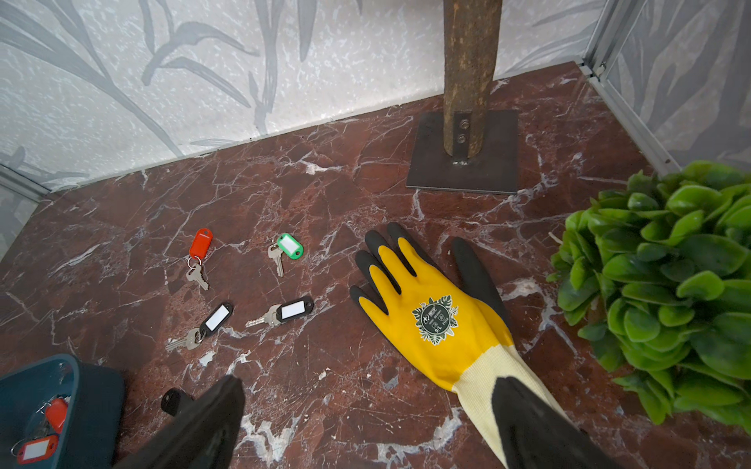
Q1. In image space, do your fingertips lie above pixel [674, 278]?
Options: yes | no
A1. no

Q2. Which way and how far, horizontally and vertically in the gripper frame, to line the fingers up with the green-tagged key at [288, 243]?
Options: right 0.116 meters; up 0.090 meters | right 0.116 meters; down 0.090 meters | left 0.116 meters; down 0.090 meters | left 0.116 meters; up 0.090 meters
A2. left 0.116 meters; down 0.090 meters

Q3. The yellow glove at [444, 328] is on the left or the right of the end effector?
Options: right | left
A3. right

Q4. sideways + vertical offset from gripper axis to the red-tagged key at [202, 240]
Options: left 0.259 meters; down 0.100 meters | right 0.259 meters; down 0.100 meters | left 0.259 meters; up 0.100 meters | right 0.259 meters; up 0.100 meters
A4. left 0.259 meters; down 0.100 meters

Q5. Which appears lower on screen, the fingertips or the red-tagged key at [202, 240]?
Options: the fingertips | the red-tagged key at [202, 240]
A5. the fingertips

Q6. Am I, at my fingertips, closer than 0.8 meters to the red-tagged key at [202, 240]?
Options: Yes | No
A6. Yes

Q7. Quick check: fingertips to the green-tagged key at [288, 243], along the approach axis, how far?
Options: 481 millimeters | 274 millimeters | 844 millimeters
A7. 274 millimeters

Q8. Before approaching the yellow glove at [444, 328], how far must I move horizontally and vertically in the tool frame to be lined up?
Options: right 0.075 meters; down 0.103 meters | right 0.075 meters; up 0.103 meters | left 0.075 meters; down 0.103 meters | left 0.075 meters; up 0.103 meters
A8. right 0.075 meters; down 0.103 meters

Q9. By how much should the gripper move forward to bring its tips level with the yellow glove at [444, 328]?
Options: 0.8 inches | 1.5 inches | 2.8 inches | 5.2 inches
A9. 5.2 inches

